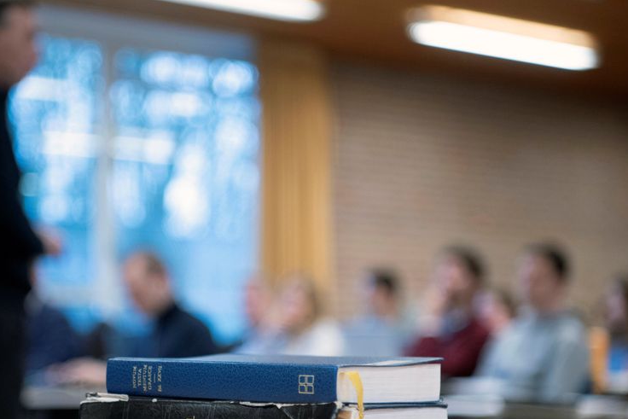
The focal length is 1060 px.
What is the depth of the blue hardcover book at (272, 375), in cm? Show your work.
Edge pixels: (106, 375), (440, 381)
Actual size ≈ 28.9 cm
Size in pixels = √((440 − 106)² + (381 − 375)²) = 334 px
Depth = focal length × actual size ÷ size in pixels = 1060 × 28.9 ÷ 334 = 91.7 cm
